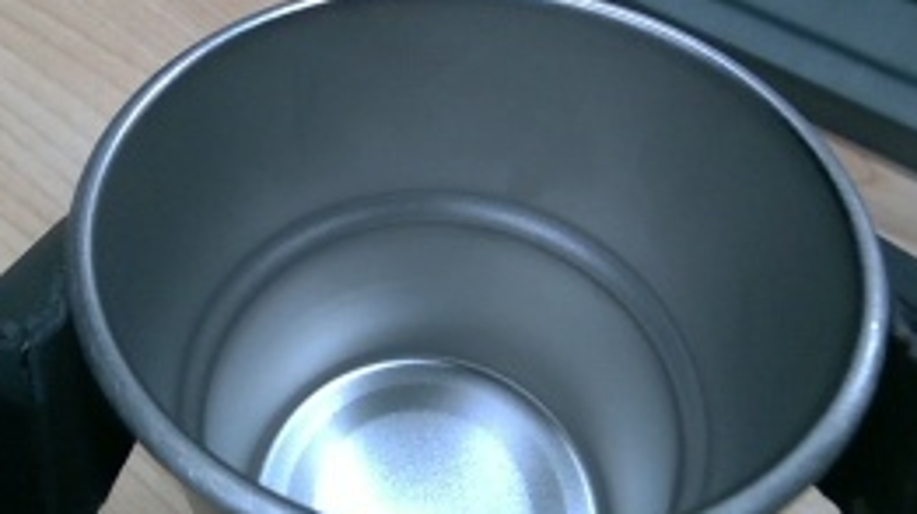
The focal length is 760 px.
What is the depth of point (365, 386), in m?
0.125
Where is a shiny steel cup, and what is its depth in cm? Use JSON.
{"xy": [481, 284], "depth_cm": 11.6}
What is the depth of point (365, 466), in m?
0.115
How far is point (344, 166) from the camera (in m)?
0.100
